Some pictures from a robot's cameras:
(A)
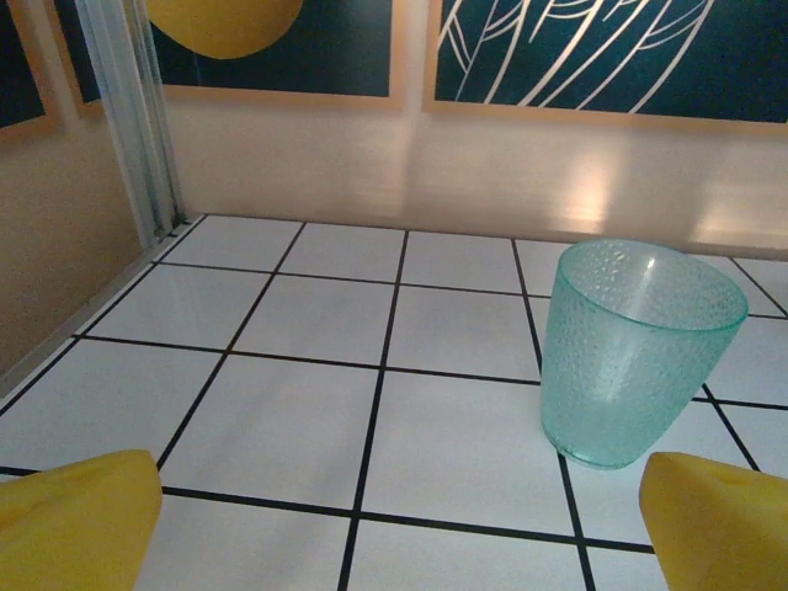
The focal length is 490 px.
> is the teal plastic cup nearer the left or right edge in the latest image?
Right.
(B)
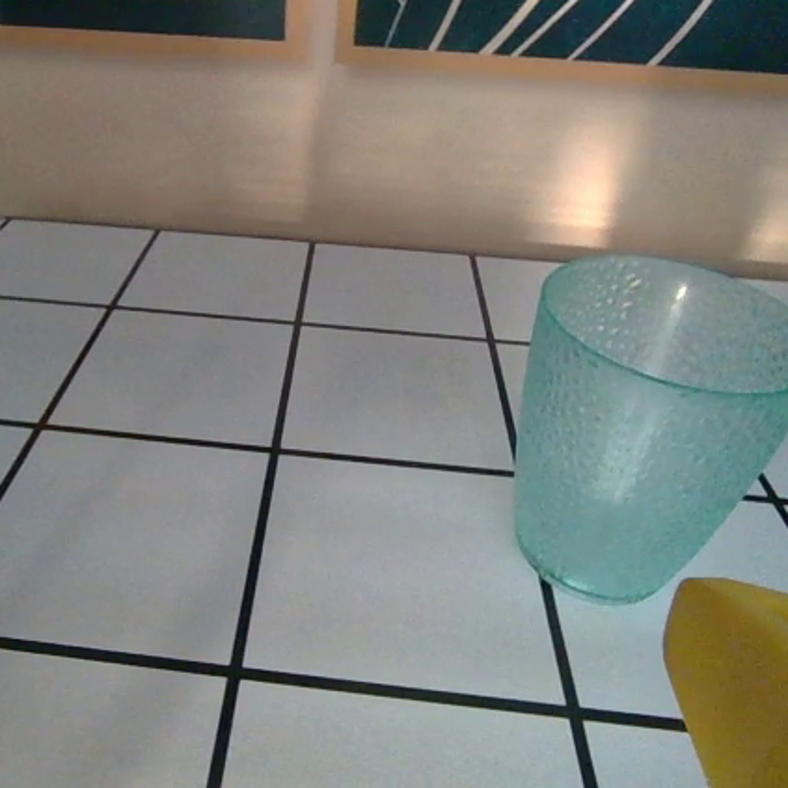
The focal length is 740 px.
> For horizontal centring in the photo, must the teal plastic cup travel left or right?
Left.
